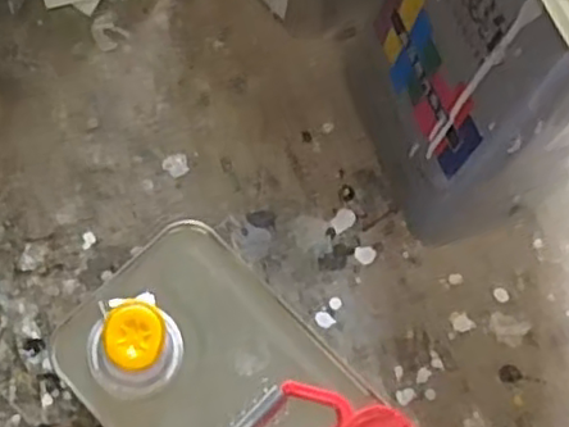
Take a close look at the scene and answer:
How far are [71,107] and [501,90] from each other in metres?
0.336

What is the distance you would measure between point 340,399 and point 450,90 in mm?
208

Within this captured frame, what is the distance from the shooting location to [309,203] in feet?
2.054

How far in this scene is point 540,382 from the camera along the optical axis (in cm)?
59.4

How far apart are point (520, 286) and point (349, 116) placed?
0.185 metres

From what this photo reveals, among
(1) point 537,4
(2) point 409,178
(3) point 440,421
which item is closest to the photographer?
(1) point 537,4

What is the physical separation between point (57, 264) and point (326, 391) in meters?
0.256

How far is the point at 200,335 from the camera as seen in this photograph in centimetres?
42.0

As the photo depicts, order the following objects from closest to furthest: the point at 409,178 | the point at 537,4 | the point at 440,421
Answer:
1. the point at 537,4
2. the point at 440,421
3. the point at 409,178

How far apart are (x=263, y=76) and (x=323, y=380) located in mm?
312

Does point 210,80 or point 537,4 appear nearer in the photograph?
point 537,4

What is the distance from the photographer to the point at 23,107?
2.029 ft

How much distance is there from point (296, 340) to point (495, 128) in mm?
168

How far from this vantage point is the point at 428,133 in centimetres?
55.1

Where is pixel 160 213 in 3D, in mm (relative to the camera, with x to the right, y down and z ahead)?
(-96, 0, 608)

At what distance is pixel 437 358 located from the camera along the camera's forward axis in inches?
23.31

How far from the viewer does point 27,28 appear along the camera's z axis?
0.651 m

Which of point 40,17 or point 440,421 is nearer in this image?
point 440,421

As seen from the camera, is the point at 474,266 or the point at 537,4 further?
the point at 474,266

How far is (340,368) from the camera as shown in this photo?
425 millimetres

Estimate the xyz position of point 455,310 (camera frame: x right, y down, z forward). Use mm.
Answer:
(123, 71, 607)

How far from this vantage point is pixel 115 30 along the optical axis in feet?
2.165

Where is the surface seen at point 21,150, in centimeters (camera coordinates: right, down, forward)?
(-20.6, -4.9, 60.4)
